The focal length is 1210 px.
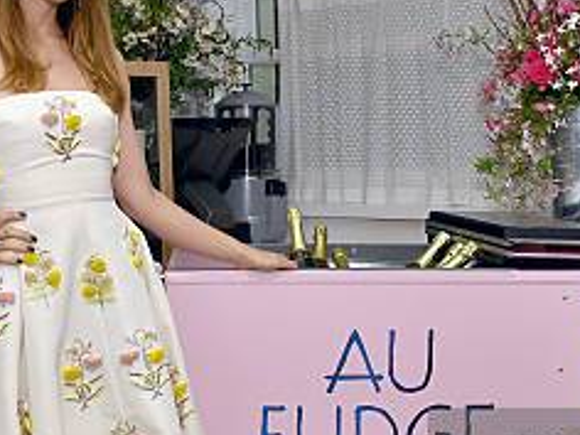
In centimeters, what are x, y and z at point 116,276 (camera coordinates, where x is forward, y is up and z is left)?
(190, -9, 27)

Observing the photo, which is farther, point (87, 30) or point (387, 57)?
point (387, 57)

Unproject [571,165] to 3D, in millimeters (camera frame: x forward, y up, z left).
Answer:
(2665, 111, -616)

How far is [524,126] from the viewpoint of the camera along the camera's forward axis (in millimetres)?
2718

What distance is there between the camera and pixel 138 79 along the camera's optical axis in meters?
2.95

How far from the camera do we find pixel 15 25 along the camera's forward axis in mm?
1898

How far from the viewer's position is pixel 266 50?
12.6 feet

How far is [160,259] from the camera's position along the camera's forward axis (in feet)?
9.81

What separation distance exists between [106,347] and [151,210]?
37 centimetres

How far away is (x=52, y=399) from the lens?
1.84 m

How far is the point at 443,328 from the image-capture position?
2.11 metres

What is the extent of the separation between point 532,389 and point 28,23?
41.5 inches

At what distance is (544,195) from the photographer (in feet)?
9.23

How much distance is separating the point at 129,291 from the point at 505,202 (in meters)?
1.46

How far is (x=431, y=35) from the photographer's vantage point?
3.36 m

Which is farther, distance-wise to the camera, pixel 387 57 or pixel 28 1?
pixel 387 57

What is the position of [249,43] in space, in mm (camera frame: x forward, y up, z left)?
(3719, 525, 123)

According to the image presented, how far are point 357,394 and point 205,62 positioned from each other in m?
1.62

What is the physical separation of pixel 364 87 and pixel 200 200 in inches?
26.3

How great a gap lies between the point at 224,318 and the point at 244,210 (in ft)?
3.92
